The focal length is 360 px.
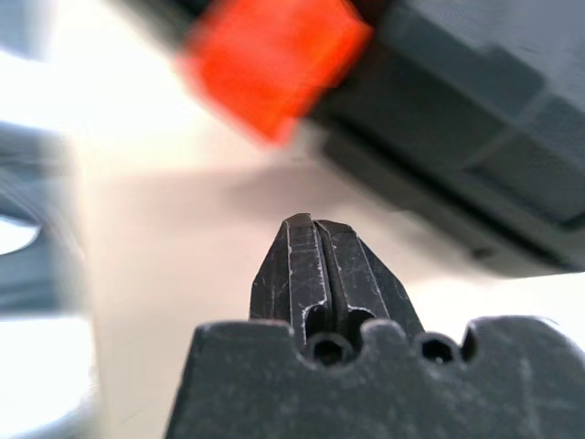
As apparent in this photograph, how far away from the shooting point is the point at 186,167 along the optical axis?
133 millimetres

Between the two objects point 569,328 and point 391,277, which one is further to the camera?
point 569,328

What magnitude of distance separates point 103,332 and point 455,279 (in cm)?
11.9

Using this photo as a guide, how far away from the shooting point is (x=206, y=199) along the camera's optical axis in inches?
5.11

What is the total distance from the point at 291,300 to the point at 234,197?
74 millimetres

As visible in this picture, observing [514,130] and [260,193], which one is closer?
[514,130]

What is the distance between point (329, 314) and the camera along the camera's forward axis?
6.3 centimetres

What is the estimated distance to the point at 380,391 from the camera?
1.75 inches

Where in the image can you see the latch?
(275,59)

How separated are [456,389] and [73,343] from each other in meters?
0.109

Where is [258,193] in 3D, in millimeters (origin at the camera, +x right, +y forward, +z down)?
(-11, 131, -9)

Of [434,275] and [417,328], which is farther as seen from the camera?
[434,275]

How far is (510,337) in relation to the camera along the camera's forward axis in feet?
0.163

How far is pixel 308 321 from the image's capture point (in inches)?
2.41

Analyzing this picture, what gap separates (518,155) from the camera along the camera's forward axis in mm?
96

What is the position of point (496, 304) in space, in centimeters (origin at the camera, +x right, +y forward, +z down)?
(7.6, 13.2, 3.2)

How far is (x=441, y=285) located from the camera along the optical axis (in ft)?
0.419

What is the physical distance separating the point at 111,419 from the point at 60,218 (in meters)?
0.065
